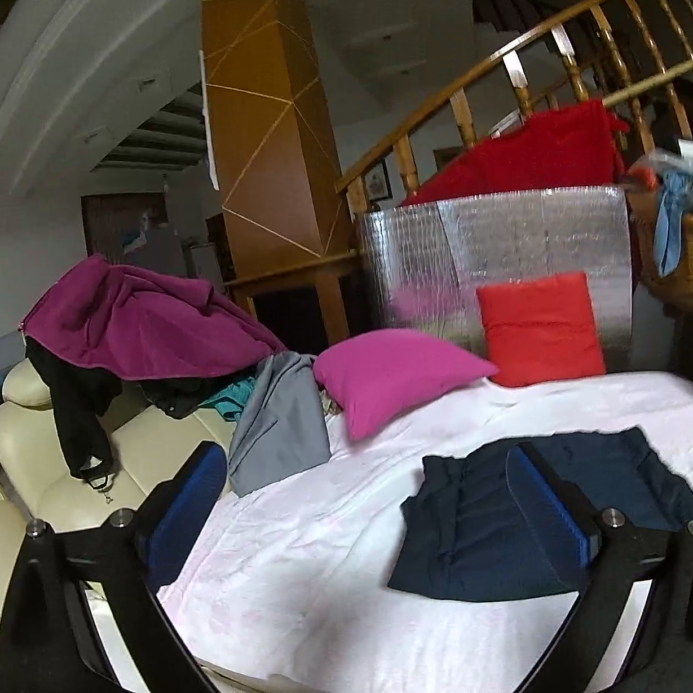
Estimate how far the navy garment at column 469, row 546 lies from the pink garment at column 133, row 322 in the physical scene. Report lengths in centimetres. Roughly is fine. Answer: 80 centimetres
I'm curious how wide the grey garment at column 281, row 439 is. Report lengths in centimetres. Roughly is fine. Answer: 23 centimetres
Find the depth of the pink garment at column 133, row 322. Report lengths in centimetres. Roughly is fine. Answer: 67 centimetres
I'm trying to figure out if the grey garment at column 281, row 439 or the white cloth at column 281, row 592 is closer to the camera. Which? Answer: the white cloth
